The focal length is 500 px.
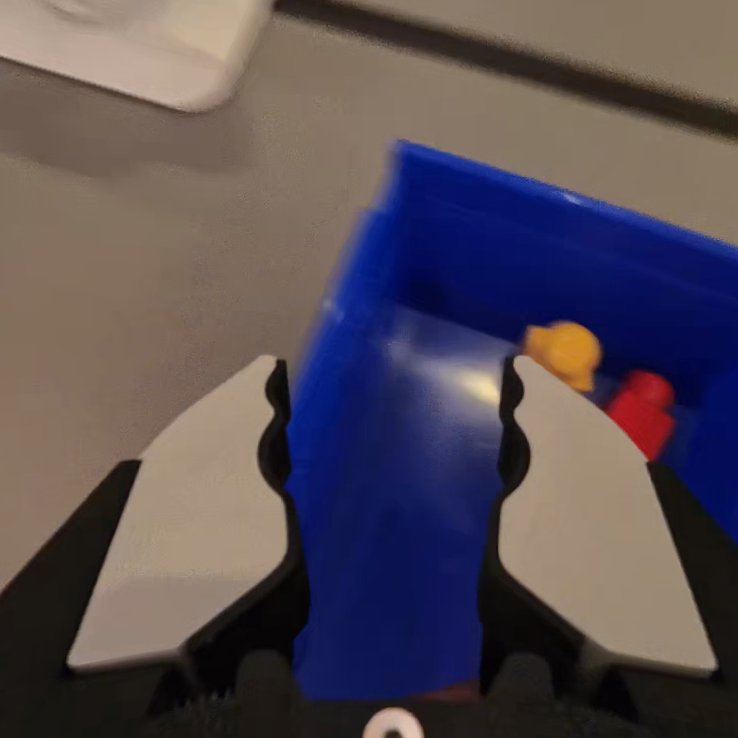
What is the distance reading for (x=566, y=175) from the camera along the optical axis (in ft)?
1.068

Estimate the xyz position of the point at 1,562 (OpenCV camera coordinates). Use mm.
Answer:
(-203, 109, 286)

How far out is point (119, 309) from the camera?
32.1 cm

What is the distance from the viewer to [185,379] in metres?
0.307

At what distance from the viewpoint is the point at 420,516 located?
27.6 centimetres

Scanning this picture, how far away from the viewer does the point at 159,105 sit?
13.97 inches

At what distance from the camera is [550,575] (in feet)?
0.219

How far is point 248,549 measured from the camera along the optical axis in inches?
2.89

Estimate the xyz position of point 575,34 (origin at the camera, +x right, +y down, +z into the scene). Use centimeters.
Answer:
(14.4, -22.9, 35.0)

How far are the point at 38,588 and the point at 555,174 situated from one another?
344mm

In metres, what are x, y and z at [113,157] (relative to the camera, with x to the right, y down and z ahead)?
(-0.164, -0.136, 0.347)

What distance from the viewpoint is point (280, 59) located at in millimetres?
358

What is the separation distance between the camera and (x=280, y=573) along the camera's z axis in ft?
0.228
